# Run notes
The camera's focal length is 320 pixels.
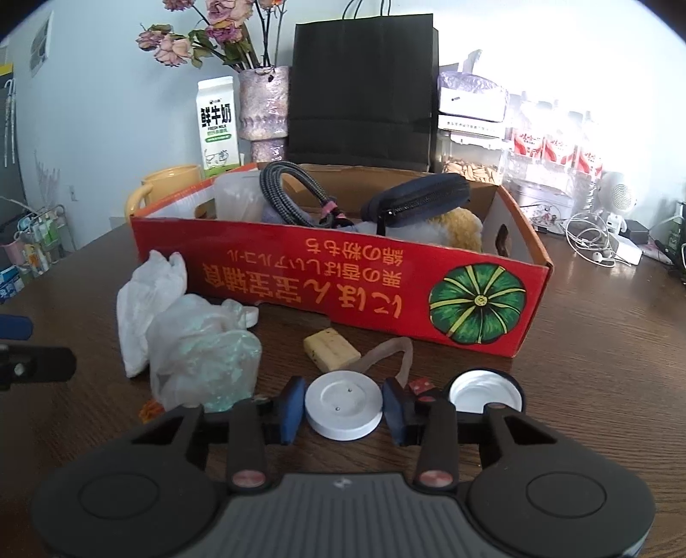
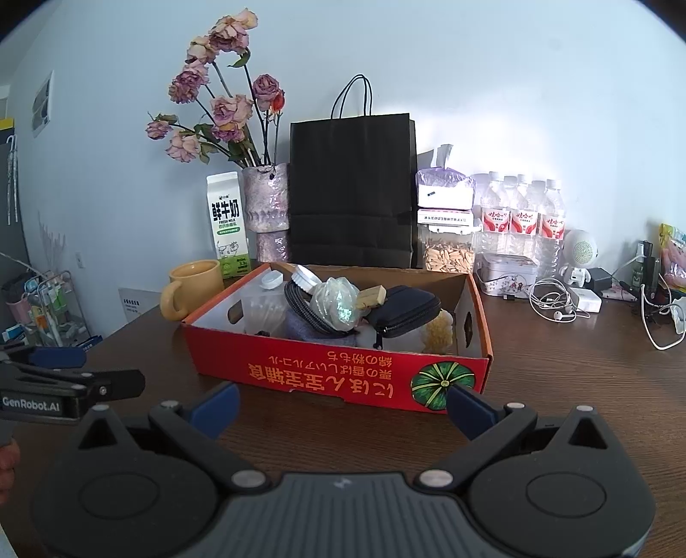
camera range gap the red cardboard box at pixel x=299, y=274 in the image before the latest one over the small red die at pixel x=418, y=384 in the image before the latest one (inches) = 1.3
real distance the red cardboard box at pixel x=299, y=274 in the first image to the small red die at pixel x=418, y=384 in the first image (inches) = 4.0
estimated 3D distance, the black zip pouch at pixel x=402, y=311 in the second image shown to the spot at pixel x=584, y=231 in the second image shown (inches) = 20.9
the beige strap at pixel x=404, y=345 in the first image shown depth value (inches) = 7.8
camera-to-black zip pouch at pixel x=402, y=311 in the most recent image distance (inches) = 11.9
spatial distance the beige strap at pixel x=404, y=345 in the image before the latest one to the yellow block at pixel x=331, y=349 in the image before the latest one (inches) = 1.9
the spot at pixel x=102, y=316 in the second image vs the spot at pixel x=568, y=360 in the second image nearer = spot at pixel x=568, y=360 in the second image
